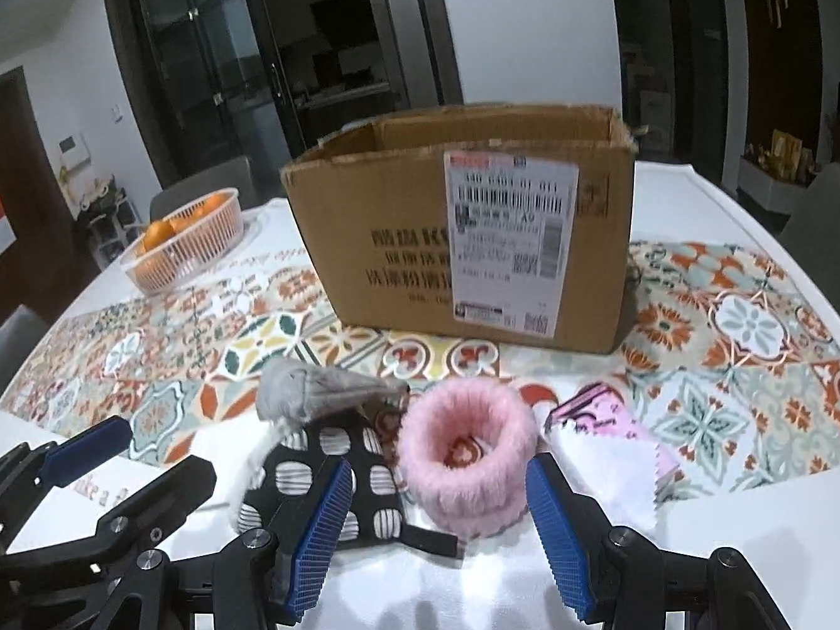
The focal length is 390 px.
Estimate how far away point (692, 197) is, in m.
0.437
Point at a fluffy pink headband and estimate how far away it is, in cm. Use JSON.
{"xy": [482, 498], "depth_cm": 16.3}
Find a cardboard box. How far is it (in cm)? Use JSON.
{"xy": [367, 195], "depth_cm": 22.9}
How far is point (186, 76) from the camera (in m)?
1.179
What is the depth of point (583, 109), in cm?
25.6
